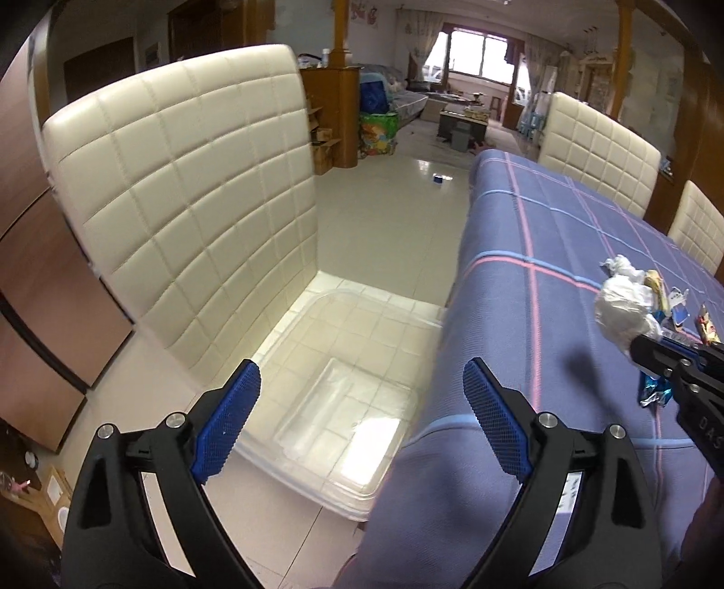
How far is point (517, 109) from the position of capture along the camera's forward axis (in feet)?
13.108

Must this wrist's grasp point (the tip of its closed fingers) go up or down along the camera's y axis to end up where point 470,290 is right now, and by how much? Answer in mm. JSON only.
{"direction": "up", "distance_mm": 36}

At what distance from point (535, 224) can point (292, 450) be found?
47.0 centimetres

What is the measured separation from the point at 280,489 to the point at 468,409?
809 millimetres

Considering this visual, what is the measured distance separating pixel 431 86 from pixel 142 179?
6.116 metres

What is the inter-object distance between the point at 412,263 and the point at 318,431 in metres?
1.113

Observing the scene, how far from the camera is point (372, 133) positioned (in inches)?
88.83

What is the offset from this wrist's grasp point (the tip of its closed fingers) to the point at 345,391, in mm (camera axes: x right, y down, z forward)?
(-24, 131, 312)

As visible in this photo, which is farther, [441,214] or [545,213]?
[441,214]

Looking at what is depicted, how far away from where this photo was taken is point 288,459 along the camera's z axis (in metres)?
0.369

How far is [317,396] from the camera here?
43.6 cm

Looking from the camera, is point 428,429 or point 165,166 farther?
point 165,166

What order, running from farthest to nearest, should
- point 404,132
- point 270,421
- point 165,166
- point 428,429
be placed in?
point 404,132, point 270,421, point 165,166, point 428,429

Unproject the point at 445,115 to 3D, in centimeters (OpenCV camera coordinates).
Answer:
(98.5, -204.0, 268.1)

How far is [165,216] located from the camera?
0.246m

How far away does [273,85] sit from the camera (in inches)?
12.36

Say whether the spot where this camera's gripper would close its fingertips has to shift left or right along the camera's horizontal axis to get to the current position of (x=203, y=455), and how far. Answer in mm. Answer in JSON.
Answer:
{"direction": "left", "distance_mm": 44}

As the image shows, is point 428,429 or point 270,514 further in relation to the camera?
point 270,514

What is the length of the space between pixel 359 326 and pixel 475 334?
27.3cm

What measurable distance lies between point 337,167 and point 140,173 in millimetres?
2189

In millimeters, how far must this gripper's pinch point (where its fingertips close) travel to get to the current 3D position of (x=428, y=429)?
83

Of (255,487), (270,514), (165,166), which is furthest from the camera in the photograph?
(255,487)

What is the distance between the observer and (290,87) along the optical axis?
1.113ft

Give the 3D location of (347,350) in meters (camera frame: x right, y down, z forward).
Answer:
(-0.023, 0.105, 0.493)

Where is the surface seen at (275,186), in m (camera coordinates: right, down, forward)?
(-0.134, -0.165, 0.405)

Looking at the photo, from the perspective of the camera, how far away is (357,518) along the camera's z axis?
0.641 feet

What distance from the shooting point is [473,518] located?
10.1 cm
